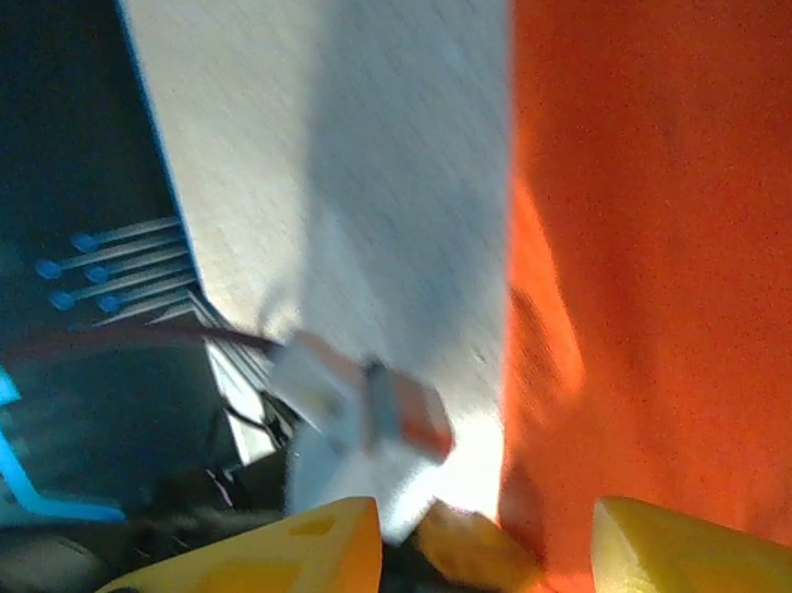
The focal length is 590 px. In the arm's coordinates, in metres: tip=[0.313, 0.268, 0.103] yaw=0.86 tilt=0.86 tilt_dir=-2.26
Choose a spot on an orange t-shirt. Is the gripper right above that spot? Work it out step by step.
Orange t-shirt: at (732, 348)
Spot straight below the gripper: (751, 341)
Gap right in the image ≈ -0.004 m
Gap up in the image ≈ -0.003 m
Image right, in the arm's axes = (cos(yaw), sin(yaw)) = (cos(0.86), sin(0.86)) = (0.652, 0.758)
Image up, in the arm's axes = (-sin(yaw), cos(yaw)) = (-0.758, 0.652)
Move = gap right × image right + gap up × image up = -0.004 × (0.652, 0.758) + (-0.003) × (-0.758, 0.652) = (0.000, -0.005) m
Target = tip + move = (0.313, 0.268) + (0.000, -0.005) = (0.313, 0.263) m
Length of the move = √(0.000² + (-0.005)²) = 0.005 m
Lined up (within 0.02 m)? 0.005 < 0.02, so yes
